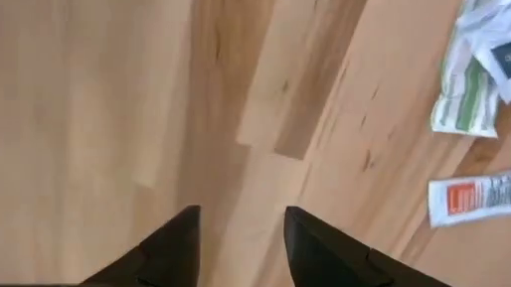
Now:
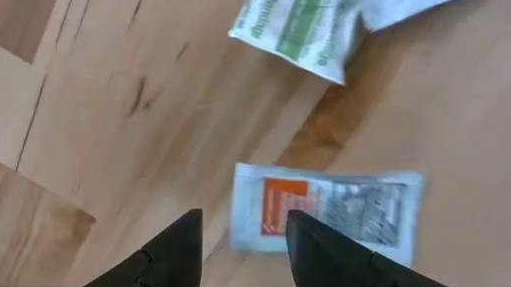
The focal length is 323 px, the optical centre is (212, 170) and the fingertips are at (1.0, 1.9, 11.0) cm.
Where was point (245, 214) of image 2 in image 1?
[437, 206]
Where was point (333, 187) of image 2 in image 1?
[491, 181]
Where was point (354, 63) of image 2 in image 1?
[497, 119]
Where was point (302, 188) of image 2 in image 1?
[471, 186]
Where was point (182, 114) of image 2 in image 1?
[392, 166]
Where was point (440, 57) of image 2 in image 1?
out of view
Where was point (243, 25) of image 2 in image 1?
[434, 120]
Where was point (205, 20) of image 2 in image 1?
[403, 118]
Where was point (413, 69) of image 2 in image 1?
out of view
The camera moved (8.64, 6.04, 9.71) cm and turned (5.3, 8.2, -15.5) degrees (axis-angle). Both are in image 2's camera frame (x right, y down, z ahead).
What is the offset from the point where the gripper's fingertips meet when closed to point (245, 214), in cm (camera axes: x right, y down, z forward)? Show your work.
In image 1: (437, 206)
Lens distortion: small
With the camera's turn undone = (437, 206) rotated by (-5.3, -8.2, 15.5) degrees = (359, 282)
Disparity in x = 359 − 245 = 114 px
Pixels from centre = 359 − 212 = 147 px
Depth = (focal length × move right − pixels from centre × move ahead) ÷ disparity = (323 × 8.64 − 147 × 9.71) ÷ 114 = (2790.72 − 1427.37) ÷ 114 = 1363.35 ÷ 114 = 12.0 cm
Right of the camera = (x − centre x) × depth ÷ focal length = (245 − 212) × 12.0 ÷ 323 = 1.2 cm
Down from the camera = (y − centre y) × depth ÷ focal length = (214 − 170) × 12.0 ÷ 323 = 1.6 cm
Offset = (right, down, depth) − fingertips = (1.2, 1.6, 12.0) − (1.0, 1.9, 11.0) = (0.2, -0.3, 1.0) cm
Between the fingers? maybe
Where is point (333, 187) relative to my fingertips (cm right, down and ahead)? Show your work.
In image 1: (491, 181)
Lens distortion: small
With the camera's turn undone = (491, 181) rotated by (-5.3, -8.2, 15.5) degrees = (408, 270)
Disparity in y = 270 − 187 = 83 px
Pixels from centre = 270 − 170 = 100 px
Depth = (focal length × move down − pixels from centre × move ahead) ÷ disparity = (323 × 6.04 − 100 × 9.71) ÷ 83 = (1950.92 − 971) ÷ 83 = 979.92 ÷ 83 = 11.8 cm
Right of the camera = (x − centre x) × depth ÷ focal length = (333 − 212) × 11.8 ÷ 323 = 4.4 cm
Down from the camera = (y − centre y) × depth ÷ focal length = (187 − 170) × 11.8 ÷ 323 = 0.6 cm
Offset = (right, down, depth) − fingertips = (4.4, 0.6, 11.8) − (1.0, 1.9, 11.0) = (3.4, -1.3, 0.8) cm
Between the fingers? maybe
